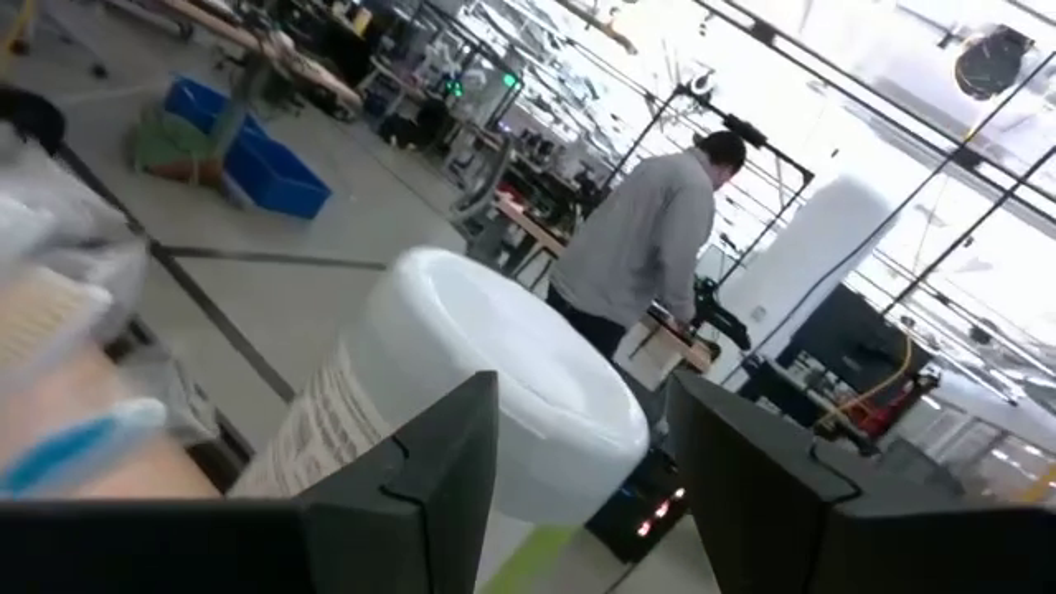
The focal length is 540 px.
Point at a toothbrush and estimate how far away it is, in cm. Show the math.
Pixel: (78, 452)
Endpoints: (70, 426), (95, 475)
Size in the image = sqrt((95 - 70)**2 + (475 - 426)**2) = 55 px
Real size ~ 1.2 cm
Depth = focal length * real size / size in the image = 540 * 1.2 / 55 = 11.8 cm
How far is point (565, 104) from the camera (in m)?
4.43
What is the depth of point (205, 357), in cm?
164.5
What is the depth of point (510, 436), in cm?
13.6
